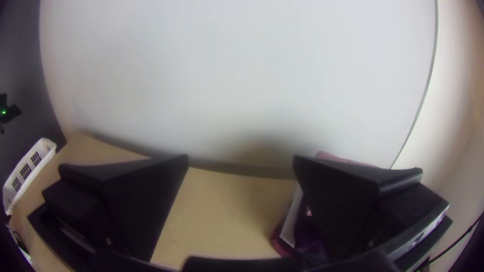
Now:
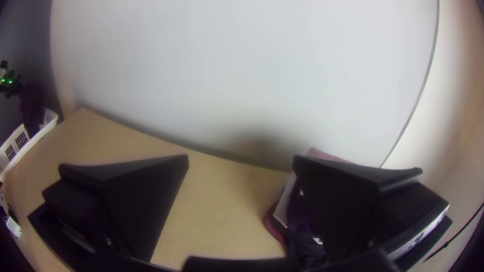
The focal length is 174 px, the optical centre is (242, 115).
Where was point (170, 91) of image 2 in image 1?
[161, 105]
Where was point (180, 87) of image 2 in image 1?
[170, 99]
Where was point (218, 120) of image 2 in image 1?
[215, 130]
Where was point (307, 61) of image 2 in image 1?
[304, 53]
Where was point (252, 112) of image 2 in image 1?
[250, 117]
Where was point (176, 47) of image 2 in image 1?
[160, 57]
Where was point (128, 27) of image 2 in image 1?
[111, 44]
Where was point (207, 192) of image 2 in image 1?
[207, 212]
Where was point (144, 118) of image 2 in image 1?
[141, 135]
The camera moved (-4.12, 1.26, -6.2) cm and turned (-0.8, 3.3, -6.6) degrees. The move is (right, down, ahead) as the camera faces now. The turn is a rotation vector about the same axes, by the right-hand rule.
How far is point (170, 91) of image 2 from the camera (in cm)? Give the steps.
In image 1: (161, 105)
Lens distortion: too large to triangulate
Estimated depth ~ 61.5 cm
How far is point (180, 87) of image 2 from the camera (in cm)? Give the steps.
In image 1: (170, 99)
Lens distortion: too large to triangulate
Estimated depth ~ 59.8 cm
